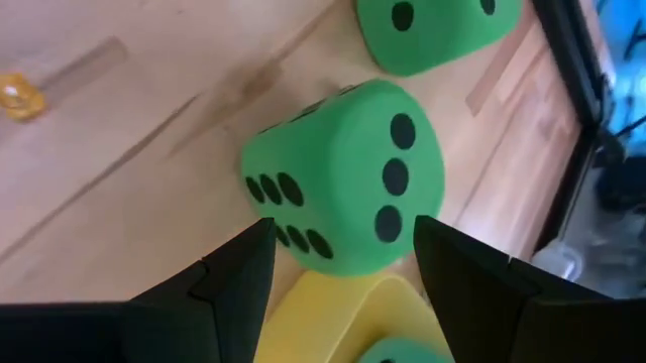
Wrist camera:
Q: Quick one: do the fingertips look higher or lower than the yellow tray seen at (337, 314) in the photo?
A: The fingertips are higher in the photo.
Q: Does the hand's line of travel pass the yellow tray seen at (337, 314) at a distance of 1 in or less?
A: No.
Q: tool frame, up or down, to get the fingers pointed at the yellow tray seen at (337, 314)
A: Move down.
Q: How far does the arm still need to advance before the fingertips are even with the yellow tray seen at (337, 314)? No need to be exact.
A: About 4 cm, forward only.
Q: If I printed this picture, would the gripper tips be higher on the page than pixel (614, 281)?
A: Yes.
